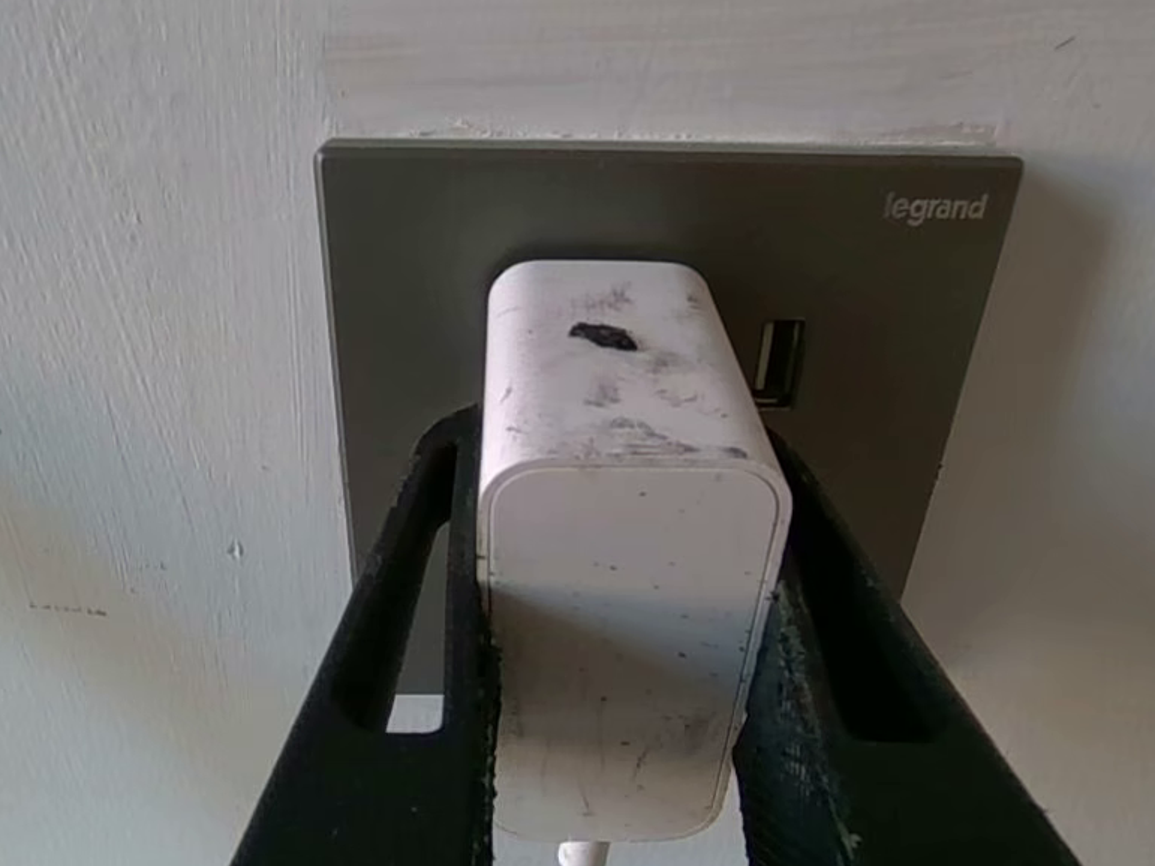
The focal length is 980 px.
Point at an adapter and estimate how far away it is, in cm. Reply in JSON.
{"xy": [625, 532], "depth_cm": 9.4}
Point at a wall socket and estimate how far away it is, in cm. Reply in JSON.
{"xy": [668, 232], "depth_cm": 12.5}
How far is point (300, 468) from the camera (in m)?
0.151
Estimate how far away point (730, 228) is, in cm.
12.5
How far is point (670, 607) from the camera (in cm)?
9.9
